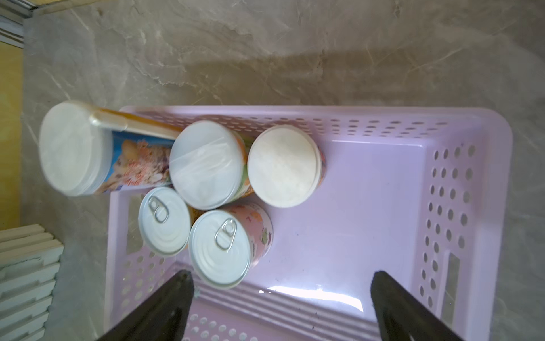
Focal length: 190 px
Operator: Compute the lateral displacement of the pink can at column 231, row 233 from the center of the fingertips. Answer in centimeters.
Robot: left 4.8cm
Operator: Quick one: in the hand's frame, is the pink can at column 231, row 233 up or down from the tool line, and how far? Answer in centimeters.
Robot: down 5.4cm
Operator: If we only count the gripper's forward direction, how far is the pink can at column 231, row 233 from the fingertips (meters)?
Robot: ~0.086m
